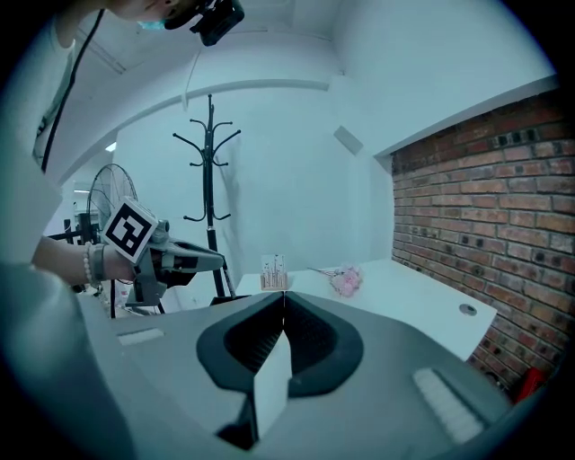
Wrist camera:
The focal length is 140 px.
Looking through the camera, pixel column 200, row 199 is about 86.6 cm away.
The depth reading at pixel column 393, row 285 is 41.2 cm.
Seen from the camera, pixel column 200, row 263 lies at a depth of 19.5 cm.
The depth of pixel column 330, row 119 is 87.8 cm.
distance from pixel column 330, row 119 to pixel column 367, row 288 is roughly 115.6 cm
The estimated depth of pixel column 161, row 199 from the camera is 83.6 cm.
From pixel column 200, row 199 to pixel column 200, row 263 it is 86.1 cm.
